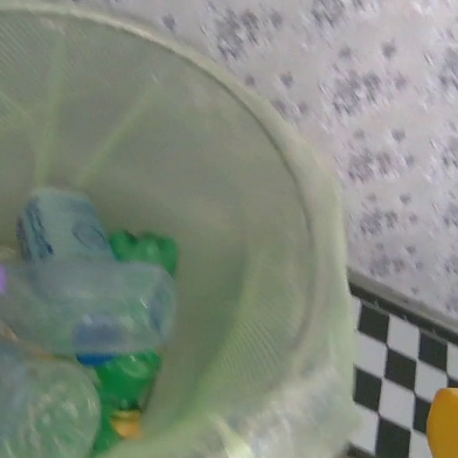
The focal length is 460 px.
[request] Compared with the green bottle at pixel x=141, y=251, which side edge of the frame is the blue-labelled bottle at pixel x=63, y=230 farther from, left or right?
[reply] right
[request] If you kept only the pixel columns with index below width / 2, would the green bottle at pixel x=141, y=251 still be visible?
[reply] yes
